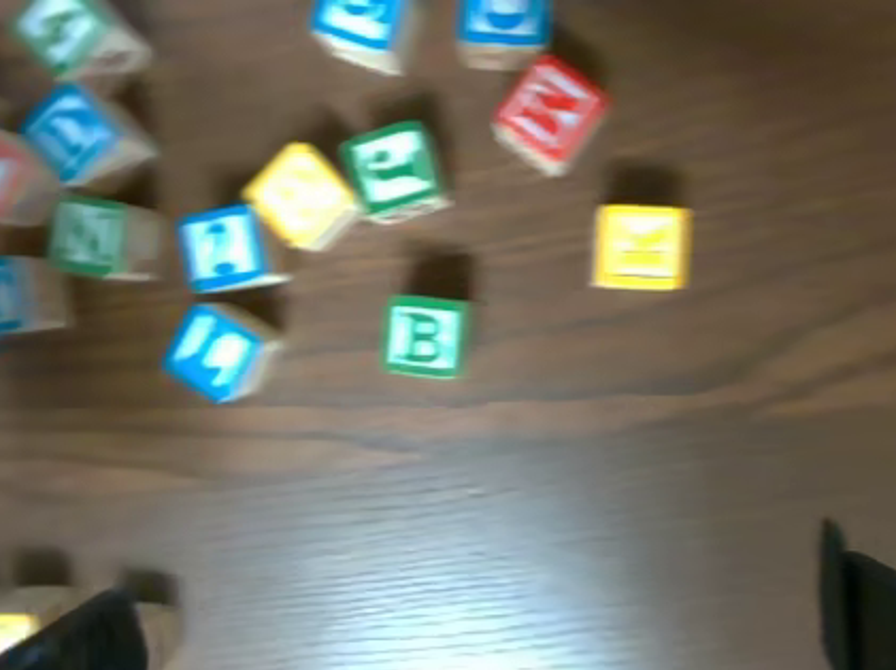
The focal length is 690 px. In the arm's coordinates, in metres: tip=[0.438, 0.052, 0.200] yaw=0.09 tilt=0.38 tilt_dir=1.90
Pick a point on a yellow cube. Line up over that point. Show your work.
Yellow cube: pixel (641, 243)
Spot straight below the gripper: (510, 431)
Gap right in the picture ~ 0.050 m
Gap up in the picture ~ 0.076 m
Picture right, in the arm's axes = (cos(yaw), sin(yaw)) = (cos(0.09), sin(0.09)) = (0.996, 0.090)
Picture up, in the arm's axes = (-sin(yaw), cos(yaw)) = (-0.090, 0.996)
Move = gap right * picture right + gap up * picture up = 0.050 * (0.996, 0.090) + 0.076 * (-0.090, 0.996) = (0.043, 0.080) m
Target = tip + move = (0.438, 0.052) + (0.043, 0.080) = (0.481, 0.132) m
Length of the move = sqrt(0.043**2 + 0.080**2) = 0.091 m
Lined up before the move (within 0.02 m)? 0.091 >= 0.02, so no
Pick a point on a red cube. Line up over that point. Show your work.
Red cube: pixel (548, 111)
Spot straight below the gripper: (510, 431)
Gap right in the picture ~ 0.014 m
Gap up in the picture ~ 0.124 m
Picture right, in the arm's axes = (cos(yaw), sin(yaw)) = (cos(0.09), sin(0.09)) = (0.996, 0.090)
Picture up, in the arm's axes = (-sin(yaw), cos(yaw)) = (-0.090, 0.996)
Move = gap right * picture right + gap up * picture up = 0.014 * (0.996, 0.090) + 0.124 * (-0.090, 0.996) = (0.003, 0.125) m
Target = tip + move = (0.438, 0.052) + (0.003, 0.125) = (0.441, 0.177) m
Length of the move = sqrt(0.003**2 + 0.125**2) = 0.125 m
Lined up before the move (within 0.02 m)? 0.125 >= 0.02, so no
